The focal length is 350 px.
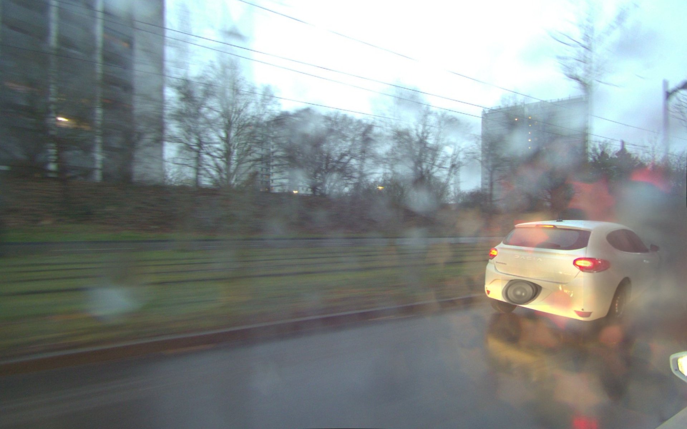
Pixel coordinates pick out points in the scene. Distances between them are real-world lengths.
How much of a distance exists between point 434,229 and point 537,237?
29.0 meters

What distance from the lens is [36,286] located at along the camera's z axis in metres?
6.16

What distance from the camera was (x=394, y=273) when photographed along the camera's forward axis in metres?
8.46

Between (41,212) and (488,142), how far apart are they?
27.5 m

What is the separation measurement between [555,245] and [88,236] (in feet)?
70.4

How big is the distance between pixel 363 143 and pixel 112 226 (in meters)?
23.0

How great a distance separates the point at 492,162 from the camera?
36.4 metres

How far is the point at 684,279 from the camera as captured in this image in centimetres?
541

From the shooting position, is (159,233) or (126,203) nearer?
(159,233)

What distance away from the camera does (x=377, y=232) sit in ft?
93.3

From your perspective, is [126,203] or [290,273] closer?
[290,273]

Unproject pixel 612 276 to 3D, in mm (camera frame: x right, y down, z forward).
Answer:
(3353, 720, 4438)

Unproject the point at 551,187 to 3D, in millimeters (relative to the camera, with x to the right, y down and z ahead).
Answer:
(26410, -3612, 45183)

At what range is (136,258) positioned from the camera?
1051 cm

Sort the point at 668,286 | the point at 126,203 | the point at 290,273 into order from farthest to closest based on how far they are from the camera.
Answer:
the point at 126,203 → the point at 290,273 → the point at 668,286

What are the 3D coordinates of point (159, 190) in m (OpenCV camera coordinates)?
(-13.62, -1.85, 25.75)

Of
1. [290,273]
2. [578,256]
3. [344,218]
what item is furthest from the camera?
[344,218]

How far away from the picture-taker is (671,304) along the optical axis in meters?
5.27

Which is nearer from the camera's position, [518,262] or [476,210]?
[518,262]

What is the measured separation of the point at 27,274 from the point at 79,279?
1.56m

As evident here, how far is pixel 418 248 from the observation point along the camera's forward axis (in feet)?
48.4

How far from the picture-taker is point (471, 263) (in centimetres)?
488

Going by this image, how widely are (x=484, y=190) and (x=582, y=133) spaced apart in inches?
1389
